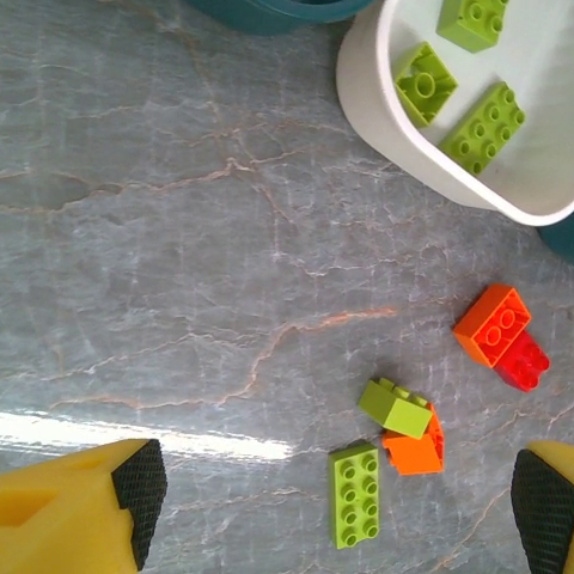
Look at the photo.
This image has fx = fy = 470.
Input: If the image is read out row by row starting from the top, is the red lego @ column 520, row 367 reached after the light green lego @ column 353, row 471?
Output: no
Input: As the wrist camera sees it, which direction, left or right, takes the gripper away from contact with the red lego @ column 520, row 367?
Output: left
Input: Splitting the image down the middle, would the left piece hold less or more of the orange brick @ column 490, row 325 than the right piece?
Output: less
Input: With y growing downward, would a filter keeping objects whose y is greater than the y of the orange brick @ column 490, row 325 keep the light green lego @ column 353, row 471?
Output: yes
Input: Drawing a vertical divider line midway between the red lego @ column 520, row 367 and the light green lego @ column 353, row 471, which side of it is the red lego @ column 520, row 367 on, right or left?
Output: right
